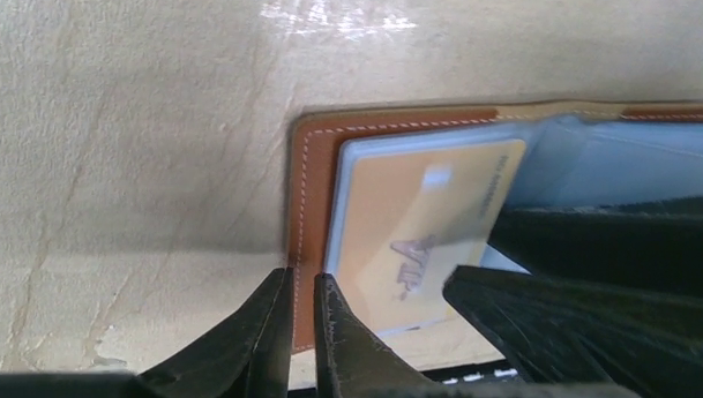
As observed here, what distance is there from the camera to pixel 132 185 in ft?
0.408

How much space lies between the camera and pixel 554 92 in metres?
0.148

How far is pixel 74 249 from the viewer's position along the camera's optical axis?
0.132m

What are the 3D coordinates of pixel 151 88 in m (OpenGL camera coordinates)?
(-0.045, 0.025, -0.109)

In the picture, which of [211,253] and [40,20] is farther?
[211,253]

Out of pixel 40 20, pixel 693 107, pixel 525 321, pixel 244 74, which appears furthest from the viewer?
pixel 693 107

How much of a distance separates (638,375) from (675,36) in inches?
3.83

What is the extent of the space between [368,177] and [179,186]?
0.167 feet

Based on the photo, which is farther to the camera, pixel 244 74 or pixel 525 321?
pixel 525 321

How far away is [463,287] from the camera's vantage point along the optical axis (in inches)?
5.98

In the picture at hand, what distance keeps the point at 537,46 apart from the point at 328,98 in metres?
0.059

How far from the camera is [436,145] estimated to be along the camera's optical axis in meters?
0.138

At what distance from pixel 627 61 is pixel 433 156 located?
0.066 meters

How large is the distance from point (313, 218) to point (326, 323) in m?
0.051

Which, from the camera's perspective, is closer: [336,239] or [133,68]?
[133,68]

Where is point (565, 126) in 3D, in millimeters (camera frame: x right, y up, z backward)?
(63, 22, -149)

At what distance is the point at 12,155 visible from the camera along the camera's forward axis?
0.358 ft

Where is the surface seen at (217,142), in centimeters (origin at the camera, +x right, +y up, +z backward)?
(-3.4, 1.4, -12.4)

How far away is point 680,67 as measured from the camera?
0.157 m

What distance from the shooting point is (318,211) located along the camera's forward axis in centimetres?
14.5

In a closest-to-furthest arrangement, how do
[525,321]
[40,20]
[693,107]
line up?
[40,20]
[525,321]
[693,107]

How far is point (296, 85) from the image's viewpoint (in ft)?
0.395

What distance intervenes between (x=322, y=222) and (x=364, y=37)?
0.184ft
